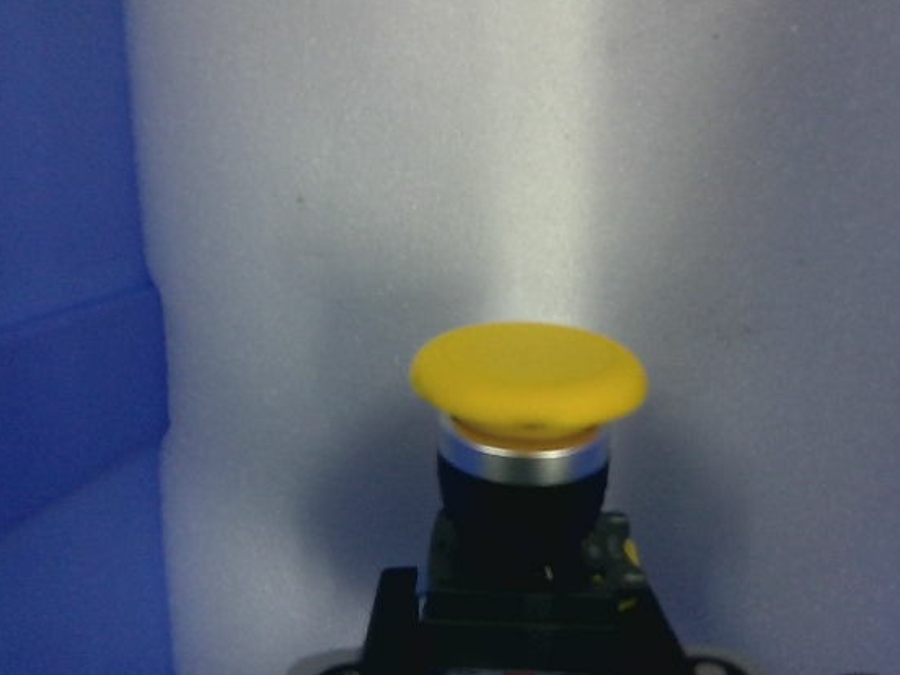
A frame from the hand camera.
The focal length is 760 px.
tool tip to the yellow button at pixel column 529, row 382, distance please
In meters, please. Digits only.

0.060

